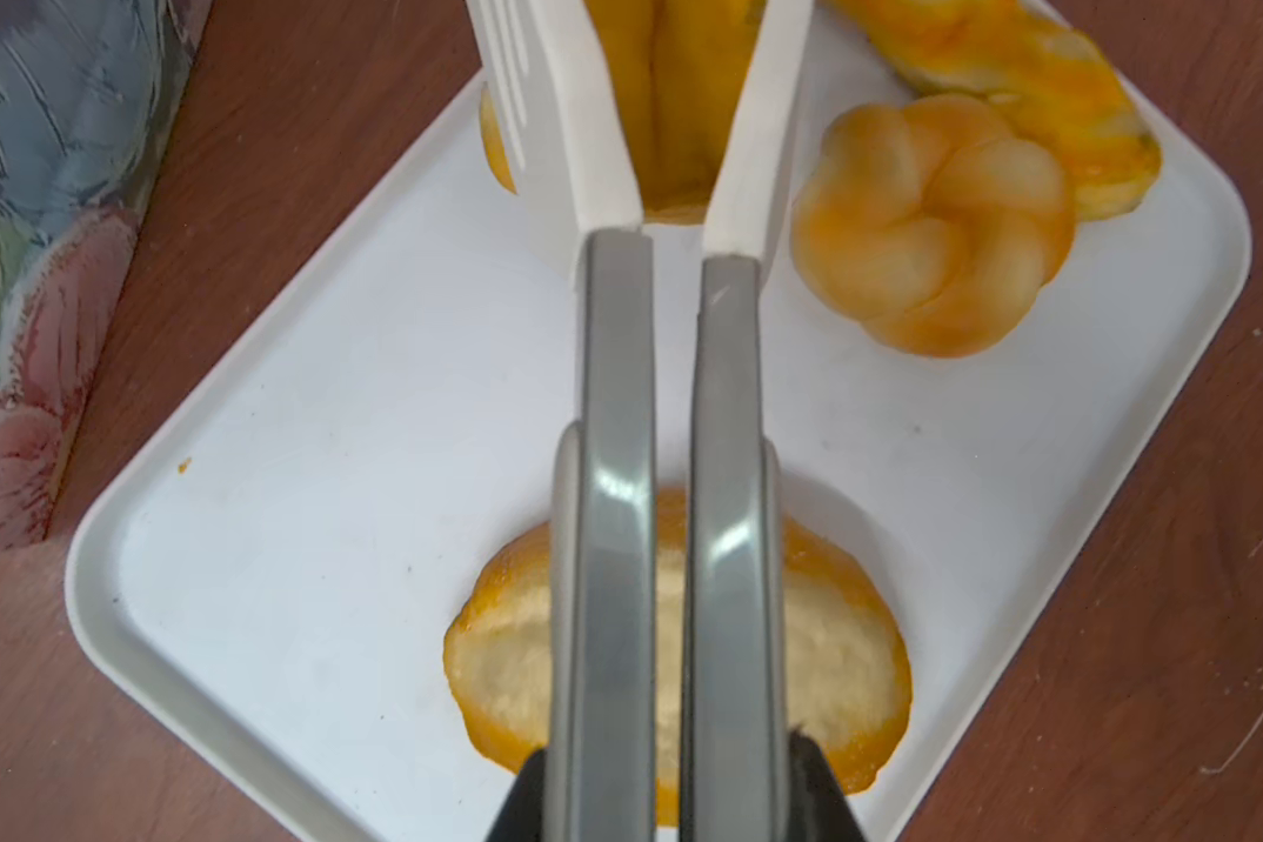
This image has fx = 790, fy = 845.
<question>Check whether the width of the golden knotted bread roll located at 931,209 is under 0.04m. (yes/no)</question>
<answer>no</answer>
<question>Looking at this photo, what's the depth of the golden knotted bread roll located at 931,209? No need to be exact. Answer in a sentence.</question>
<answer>The camera sees the golden knotted bread roll located at 931,209 at a depth of 0.27m.</answer>
